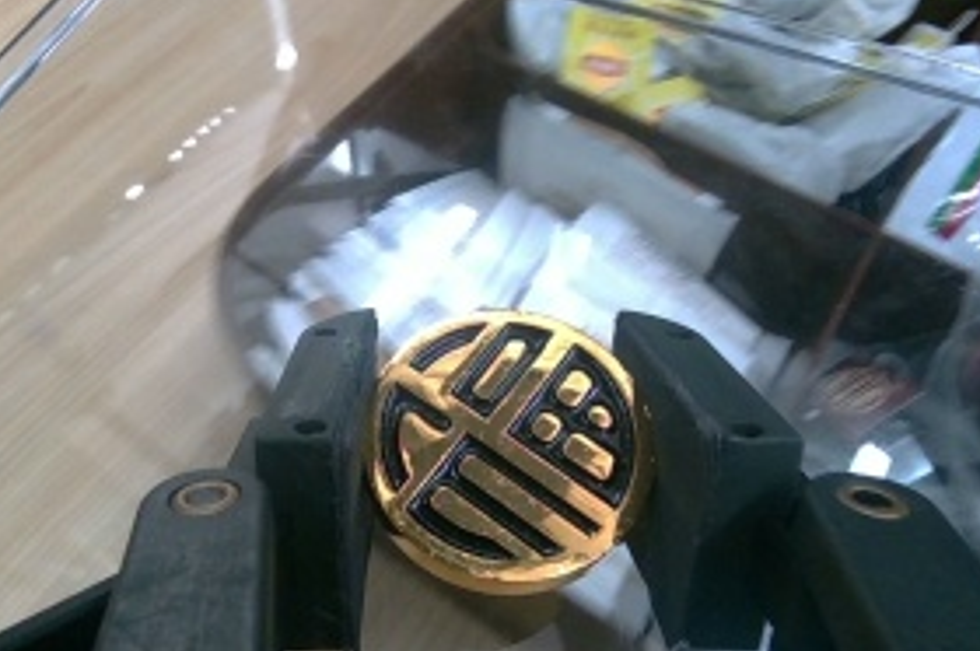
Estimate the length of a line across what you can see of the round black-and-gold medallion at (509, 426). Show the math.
Real size: about 3.7 cm
Endpoints: (509, 313), (509, 593)
Size in pixels = 593 - 313 = 280 px
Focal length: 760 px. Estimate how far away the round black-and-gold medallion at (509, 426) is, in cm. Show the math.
Distance = focal length * real size / size in pixels = 760 * 3.7 / 280 = 10.0 cm
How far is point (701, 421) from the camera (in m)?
0.079
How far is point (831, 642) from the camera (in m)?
0.064
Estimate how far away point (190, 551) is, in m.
0.063
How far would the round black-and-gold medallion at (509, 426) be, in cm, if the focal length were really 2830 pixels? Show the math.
Distance = focal length * real size / size in pixels = 2830 * 3.7 / 280 = 37.4 cm
